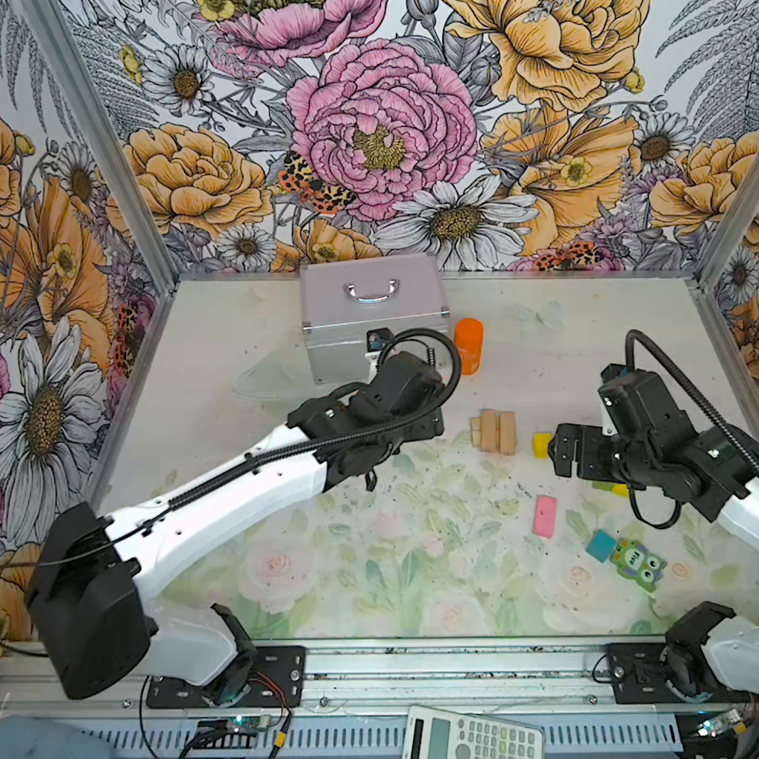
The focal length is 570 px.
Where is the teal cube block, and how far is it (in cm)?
(599, 545), 86.6 cm
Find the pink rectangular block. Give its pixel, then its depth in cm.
(545, 511), 90.7 cm
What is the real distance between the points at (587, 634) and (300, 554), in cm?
43.2
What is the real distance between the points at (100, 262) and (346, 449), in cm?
73.8
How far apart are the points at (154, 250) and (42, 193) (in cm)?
33.3
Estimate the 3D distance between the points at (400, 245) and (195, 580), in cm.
72.7
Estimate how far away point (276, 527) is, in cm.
88.4
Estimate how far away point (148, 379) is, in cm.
107.1
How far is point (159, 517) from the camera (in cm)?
44.9
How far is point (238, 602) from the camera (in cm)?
82.2
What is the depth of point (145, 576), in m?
0.42
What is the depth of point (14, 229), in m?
0.80
